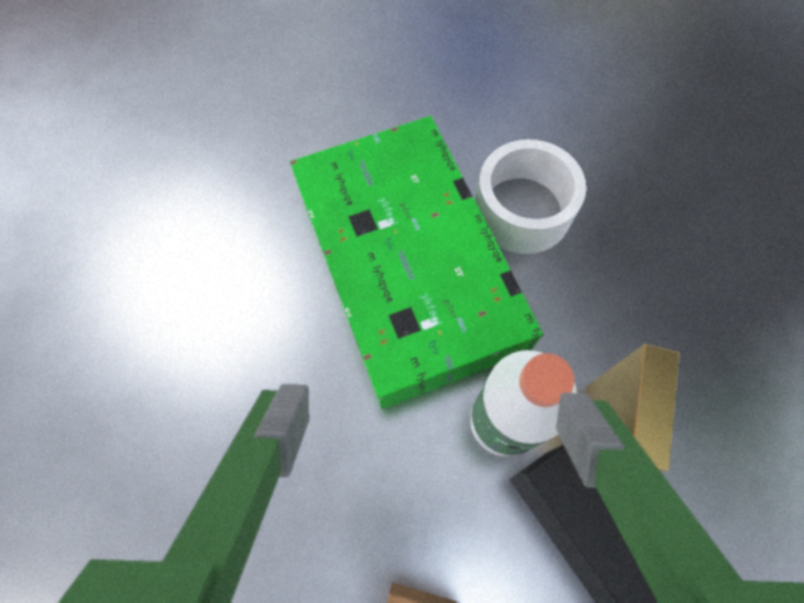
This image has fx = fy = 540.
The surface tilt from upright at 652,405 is 90 degrees.
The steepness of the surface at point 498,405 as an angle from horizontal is 61 degrees.
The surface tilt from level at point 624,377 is 90 degrees.
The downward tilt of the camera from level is 68 degrees.
